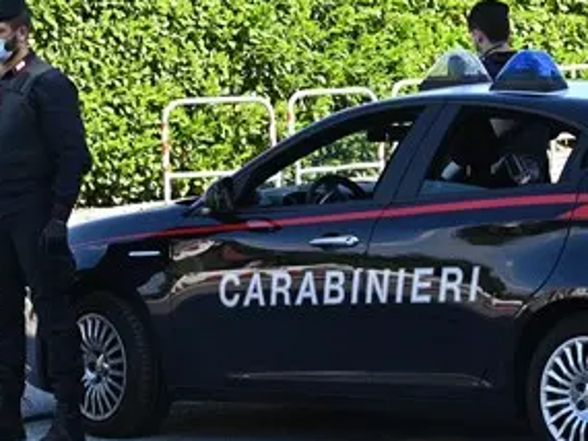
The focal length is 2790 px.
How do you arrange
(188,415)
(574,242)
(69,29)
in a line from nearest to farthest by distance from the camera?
(574,242) < (188,415) < (69,29)

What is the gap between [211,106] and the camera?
2557 centimetres

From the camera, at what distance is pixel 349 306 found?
10.9 metres

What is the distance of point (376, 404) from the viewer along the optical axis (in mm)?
10901

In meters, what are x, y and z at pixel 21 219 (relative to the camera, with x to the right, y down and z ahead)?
(-1.11, 0.00, 11.34)

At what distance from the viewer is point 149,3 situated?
2527cm

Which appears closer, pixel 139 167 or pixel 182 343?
pixel 182 343

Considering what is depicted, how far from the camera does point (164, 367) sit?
1153 cm

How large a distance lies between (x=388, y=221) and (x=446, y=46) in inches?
641

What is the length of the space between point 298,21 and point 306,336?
15.0 metres

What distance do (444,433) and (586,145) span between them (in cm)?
182

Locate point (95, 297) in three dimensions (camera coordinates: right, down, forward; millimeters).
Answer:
(-828, 324, 11653)

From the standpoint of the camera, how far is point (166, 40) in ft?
83.3

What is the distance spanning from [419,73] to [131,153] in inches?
124

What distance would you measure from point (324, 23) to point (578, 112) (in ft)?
52.3

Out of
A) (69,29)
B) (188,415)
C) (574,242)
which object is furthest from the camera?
(69,29)

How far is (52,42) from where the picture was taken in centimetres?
2482

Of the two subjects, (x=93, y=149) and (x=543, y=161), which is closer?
(x=543, y=161)

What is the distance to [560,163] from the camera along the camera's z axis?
1040 cm

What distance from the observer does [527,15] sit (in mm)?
27840

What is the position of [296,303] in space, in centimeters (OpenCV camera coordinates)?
(1, 33, 1109)

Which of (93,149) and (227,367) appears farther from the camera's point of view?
(93,149)

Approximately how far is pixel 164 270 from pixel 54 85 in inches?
35.0
